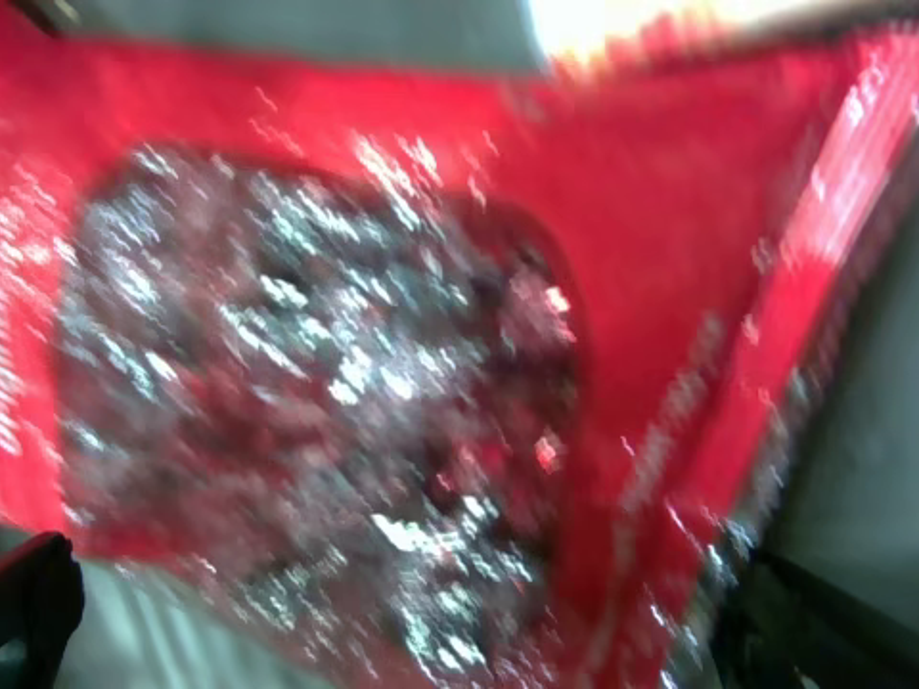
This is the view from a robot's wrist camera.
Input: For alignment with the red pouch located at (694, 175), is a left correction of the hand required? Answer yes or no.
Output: no
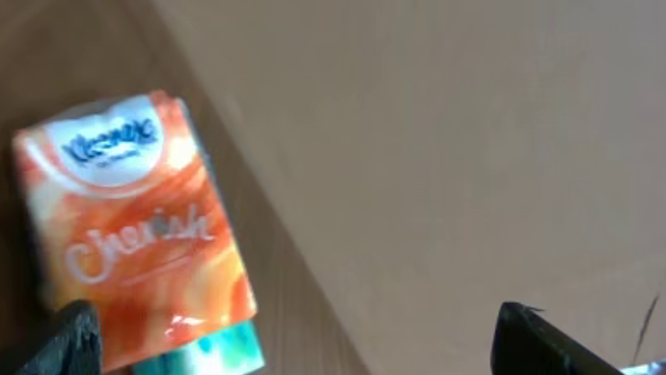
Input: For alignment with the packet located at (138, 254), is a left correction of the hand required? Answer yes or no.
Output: yes
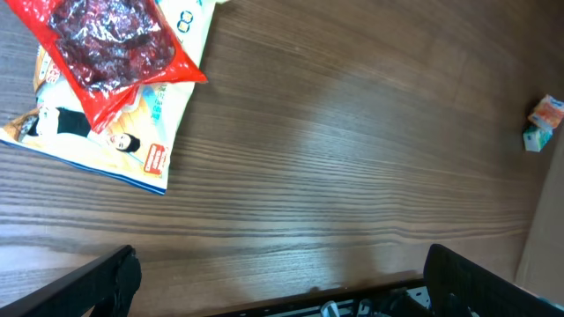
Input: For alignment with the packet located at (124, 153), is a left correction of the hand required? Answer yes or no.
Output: yes
